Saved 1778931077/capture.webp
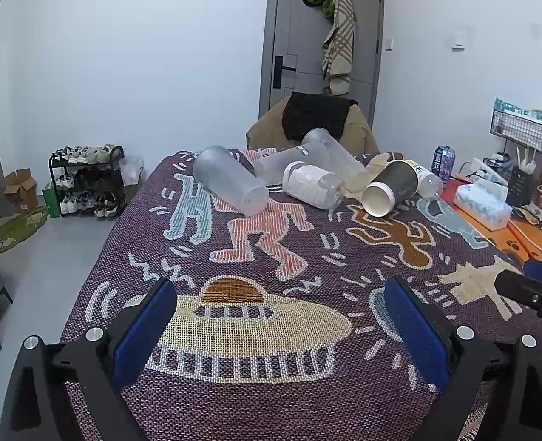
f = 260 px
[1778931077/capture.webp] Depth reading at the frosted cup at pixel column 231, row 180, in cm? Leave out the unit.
43.9
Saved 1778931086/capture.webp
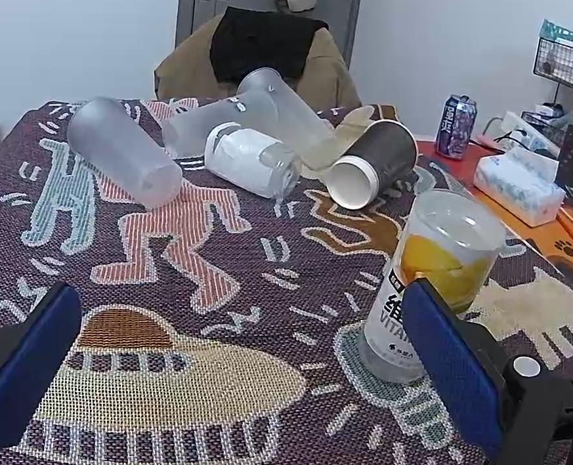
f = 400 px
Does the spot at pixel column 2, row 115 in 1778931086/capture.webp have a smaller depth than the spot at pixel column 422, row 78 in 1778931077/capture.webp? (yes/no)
no
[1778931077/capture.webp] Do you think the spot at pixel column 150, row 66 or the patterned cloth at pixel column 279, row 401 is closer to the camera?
patterned cloth at pixel column 279, row 401
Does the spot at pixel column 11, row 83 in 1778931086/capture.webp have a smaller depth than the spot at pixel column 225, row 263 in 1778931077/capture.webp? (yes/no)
no
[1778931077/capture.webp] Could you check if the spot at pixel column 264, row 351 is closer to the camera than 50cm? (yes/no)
yes
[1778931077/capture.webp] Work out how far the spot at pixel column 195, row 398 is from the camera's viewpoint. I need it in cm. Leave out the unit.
17.5
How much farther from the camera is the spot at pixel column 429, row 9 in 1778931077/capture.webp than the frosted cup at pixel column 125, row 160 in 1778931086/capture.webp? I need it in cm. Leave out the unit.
54.7
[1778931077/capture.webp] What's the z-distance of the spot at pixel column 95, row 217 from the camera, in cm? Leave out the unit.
176.0
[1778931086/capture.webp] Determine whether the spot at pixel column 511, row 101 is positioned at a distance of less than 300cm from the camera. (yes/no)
yes
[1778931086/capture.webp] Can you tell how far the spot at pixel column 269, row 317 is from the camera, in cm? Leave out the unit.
32.4
